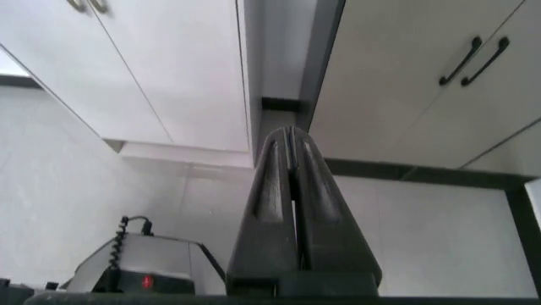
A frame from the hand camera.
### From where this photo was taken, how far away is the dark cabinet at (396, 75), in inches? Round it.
26 in

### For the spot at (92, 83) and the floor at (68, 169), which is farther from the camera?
The floor at (68, 169)

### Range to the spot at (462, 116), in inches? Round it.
31 in

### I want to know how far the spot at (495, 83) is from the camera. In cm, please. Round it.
65 cm

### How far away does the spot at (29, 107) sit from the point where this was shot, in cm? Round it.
118 cm

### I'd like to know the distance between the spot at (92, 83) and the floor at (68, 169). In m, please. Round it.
0.51 m

